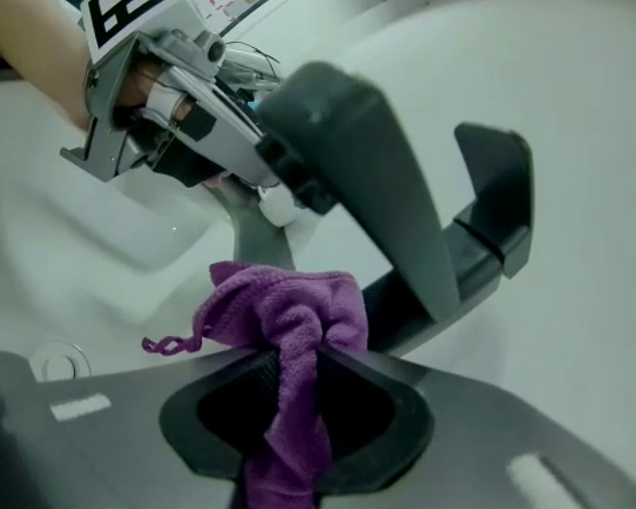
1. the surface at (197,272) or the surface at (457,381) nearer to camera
the surface at (457,381)
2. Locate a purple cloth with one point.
(284,355)
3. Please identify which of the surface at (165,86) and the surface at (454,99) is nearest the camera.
the surface at (165,86)
